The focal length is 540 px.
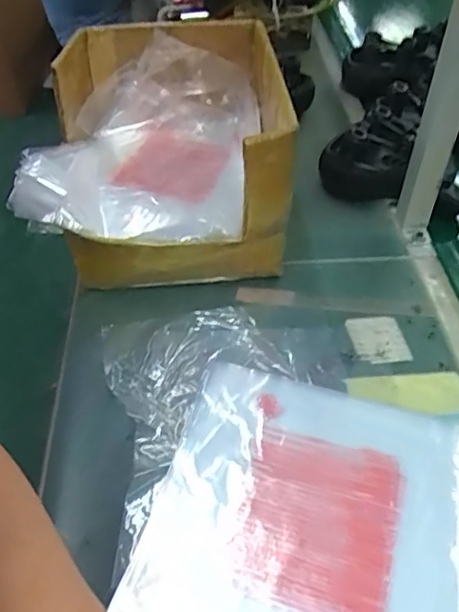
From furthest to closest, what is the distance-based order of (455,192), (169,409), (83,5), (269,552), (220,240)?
(83,5) > (455,192) > (220,240) > (169,409) > (269,552)

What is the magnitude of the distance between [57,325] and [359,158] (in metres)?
1.271

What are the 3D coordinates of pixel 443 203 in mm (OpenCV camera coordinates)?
(349, -168, 888)

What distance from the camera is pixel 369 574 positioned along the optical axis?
51.4cm

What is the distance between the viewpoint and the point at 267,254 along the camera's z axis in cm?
73.9

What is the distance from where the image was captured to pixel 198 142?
95.0cm

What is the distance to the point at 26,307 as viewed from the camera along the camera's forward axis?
183.5 cm

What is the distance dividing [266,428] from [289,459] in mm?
48

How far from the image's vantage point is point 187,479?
576mm

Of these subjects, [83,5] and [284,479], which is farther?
[83,5]

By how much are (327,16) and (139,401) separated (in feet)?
3.718

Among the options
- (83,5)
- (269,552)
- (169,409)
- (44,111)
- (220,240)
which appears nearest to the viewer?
(269,552)

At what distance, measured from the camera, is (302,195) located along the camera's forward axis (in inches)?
36.22

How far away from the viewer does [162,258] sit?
0.734m

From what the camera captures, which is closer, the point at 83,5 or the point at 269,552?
the point at 269,552

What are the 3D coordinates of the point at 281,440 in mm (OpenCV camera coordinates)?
(59, 153, 616)

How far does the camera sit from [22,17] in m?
1.745

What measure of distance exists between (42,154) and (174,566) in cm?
55.1

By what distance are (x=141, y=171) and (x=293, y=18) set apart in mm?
550

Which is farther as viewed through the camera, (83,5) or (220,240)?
(83,5)

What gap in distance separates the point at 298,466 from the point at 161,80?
0.628m

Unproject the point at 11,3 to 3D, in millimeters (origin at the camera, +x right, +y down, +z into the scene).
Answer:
(-687, -956, 1730)

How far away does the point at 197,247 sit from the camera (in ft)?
2.363
